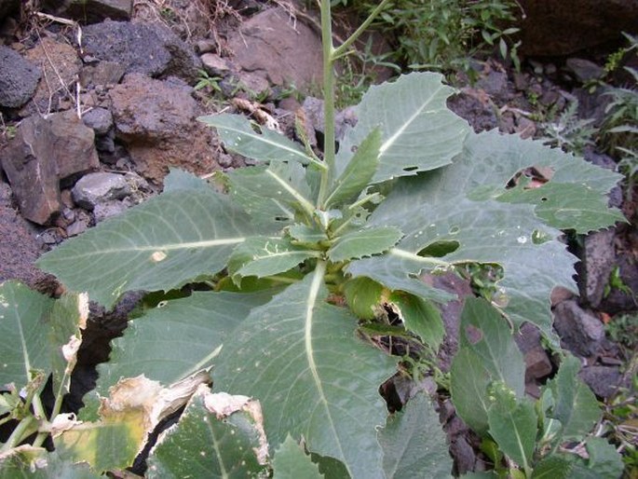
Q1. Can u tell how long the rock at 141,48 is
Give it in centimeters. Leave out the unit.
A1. 18.2

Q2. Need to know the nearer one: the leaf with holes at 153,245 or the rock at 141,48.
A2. leaf with holes

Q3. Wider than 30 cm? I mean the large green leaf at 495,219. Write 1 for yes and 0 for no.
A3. 0

